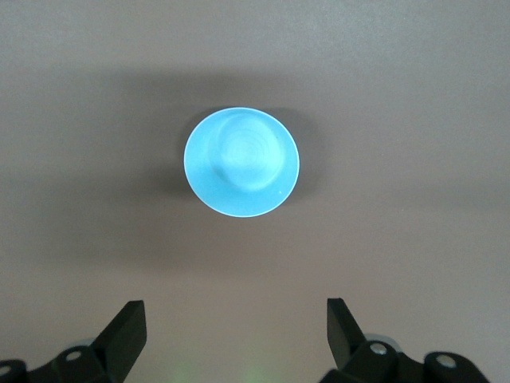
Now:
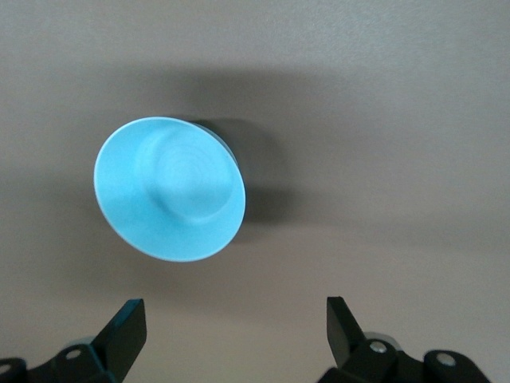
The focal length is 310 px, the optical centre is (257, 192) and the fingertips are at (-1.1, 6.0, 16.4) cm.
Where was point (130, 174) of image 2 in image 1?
[202, 152]
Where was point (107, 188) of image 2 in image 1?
[190, 163]
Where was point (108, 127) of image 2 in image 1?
[174, 118]
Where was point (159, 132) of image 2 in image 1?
[226, 119]
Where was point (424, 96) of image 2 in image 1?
[423, 86]
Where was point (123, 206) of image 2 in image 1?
[198, 176]
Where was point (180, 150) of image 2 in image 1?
[241, 133]
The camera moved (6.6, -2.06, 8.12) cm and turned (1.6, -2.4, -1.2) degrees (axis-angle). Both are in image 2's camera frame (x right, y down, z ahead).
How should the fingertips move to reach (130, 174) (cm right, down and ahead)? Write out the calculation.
Match in image 1: (202, 152)
Lens distortion: small
Without the rotation = (202, 152) rotated by (-1.6, 2.4, 1.2) degrees = (216, 160)
Shift in x = 216 - 130 = 86 px
Pixels from centre = 216 - 257 = -41 px
Depth = (focal length * move right - pixels from centre * move ahead) / shift = (310 * 6.6 - (-41) * 8.12) / 86 = (2046 - (-332.92)) / 86 = 2378.92 / 86 = 27.7 cm
Right of the camera = (x - centre x) * depth / focal length = (130 - 257) * 27.7 / 310 = -11.3 cm
Down from the camera = (y - centre y) * depth / focal length = (174 - 192) * 27.7 / 310 = -1.6 cm
Offset = (right, down, depth) - fingertips = (-11.3, -1.6, 27.7) - (-1.1, 6.0, 16.4) = (-10.2, -7.6, 11.3) cm
Is that point where the fingertips would close? no
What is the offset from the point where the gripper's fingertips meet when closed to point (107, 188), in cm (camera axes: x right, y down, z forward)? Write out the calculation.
Match in image 1: (190, 163)
Lens distortion: small
Without the rotation = (190, 163) rotated by (-1.6, 2.4, 1.2) degrees = (204, 171)
Shift in x = 204 - 107 = 97 px
Pixels from centre = 204 - 257 = -53 px
Depth = (focal length * move right - pixels from centre * move ahead) / shift = (310 * 6.6 - (-53) * 8.12) / 97 = (2046 - (-430.36)) / 97 = 2476.36 / 97 = 25.5 cm
Right of the camera = (x - centre x) * depth / focal length = (107 - 257) * 25.5 / 310 = -12.3 cm
Down from the camera = (y - centre y) * depth / focal length = (188 - 192) * 25.5 / 310 = -0.3 cm
Offset = (right, down, depth) - fingertips = (-12.3, -0.3, 25.5) - (-1.1, 6.0, 16.4) = (-11.2, -6.3, 9.1) cm
Is that point where the fingertips would close? no
